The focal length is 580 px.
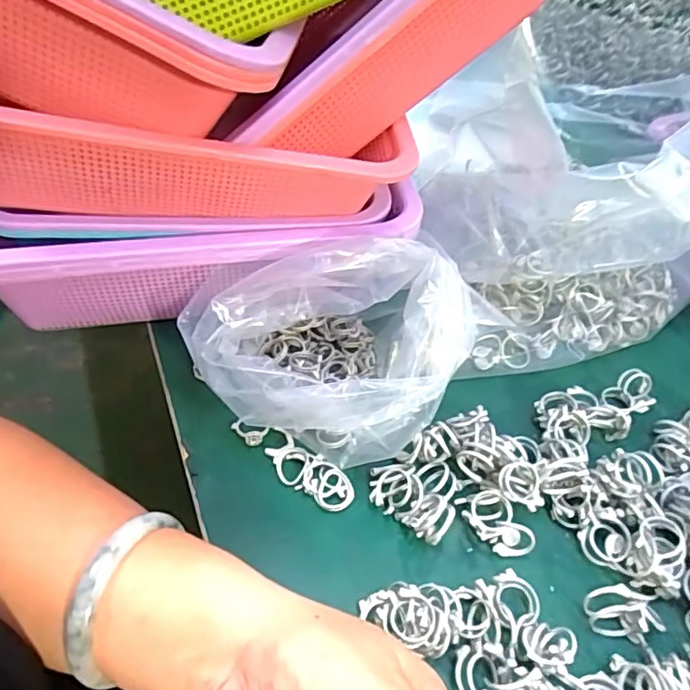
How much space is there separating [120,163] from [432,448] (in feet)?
0.791

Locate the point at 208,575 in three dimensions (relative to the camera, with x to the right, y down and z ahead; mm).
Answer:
(-53, 90, 225)

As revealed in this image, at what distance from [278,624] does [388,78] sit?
0.943ft

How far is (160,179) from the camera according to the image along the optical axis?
33.4 cm

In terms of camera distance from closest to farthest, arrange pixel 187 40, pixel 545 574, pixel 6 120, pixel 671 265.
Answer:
pixel 187 40
pixel 6 120
pixel 545 574
pixel 671 265

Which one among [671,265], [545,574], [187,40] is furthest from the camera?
[671,265]

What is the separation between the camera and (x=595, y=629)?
0.300m

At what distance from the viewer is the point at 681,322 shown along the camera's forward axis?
46.4 cm

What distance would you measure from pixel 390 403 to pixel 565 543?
13.1cm

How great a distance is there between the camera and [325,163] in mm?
327

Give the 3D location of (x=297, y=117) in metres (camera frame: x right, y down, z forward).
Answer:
(-0.026, -0.126, 0.321)

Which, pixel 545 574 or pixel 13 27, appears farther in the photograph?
pixel 545 574

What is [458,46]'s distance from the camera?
34.6 centimetres

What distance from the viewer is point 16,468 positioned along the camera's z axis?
25.1 cm

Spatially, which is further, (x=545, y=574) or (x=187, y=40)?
(x=545, y=574)

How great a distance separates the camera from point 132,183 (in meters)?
0.333

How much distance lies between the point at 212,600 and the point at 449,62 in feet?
1.054

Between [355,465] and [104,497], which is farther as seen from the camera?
[355,465]

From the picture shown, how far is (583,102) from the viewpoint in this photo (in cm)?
54.6

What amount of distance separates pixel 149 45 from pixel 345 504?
25.0cm

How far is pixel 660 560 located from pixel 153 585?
253mm

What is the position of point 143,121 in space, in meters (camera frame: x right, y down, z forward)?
(-0.102, -0.114, 0.295)

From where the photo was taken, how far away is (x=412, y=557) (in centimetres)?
32.0
